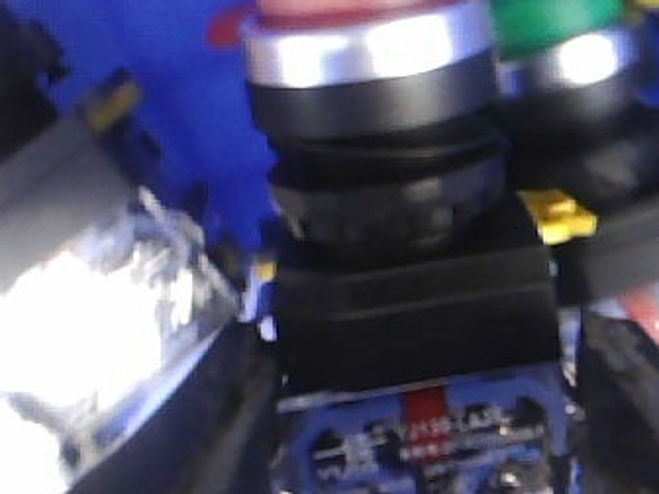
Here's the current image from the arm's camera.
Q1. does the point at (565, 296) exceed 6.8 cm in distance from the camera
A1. Yes

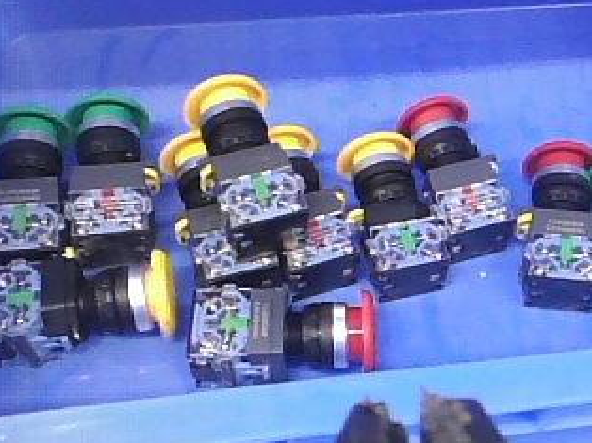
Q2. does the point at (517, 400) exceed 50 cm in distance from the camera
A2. No

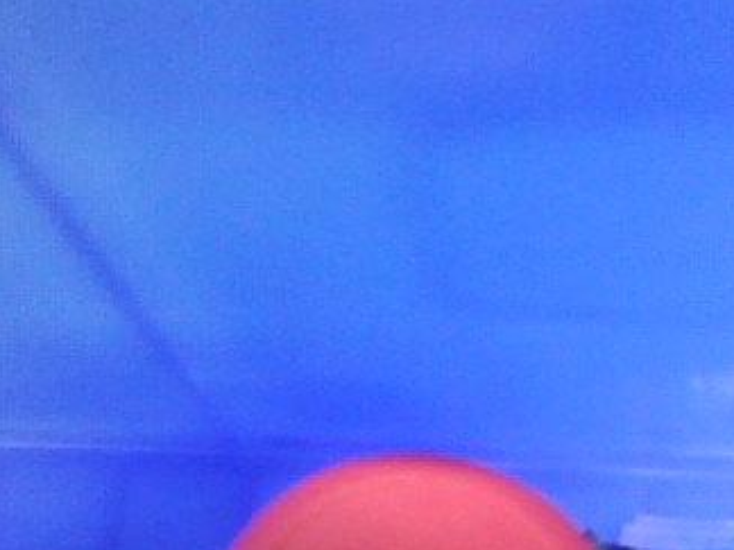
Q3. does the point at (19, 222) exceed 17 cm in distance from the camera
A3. No

